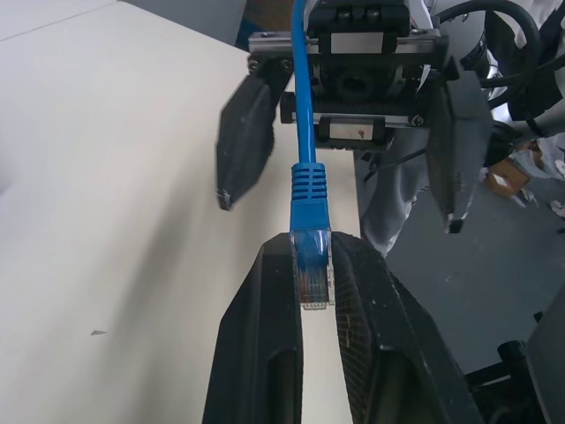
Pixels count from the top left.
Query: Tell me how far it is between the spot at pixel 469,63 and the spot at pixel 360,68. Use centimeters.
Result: About 15 cm
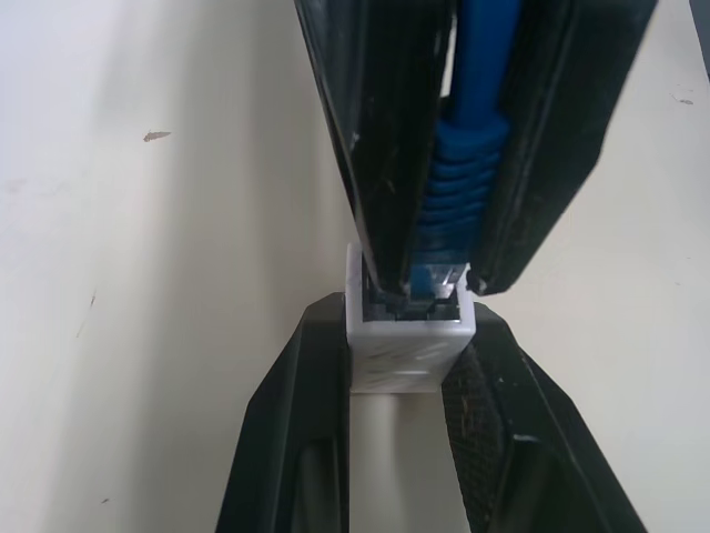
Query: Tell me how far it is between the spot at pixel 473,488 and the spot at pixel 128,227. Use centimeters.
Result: About 10 cm
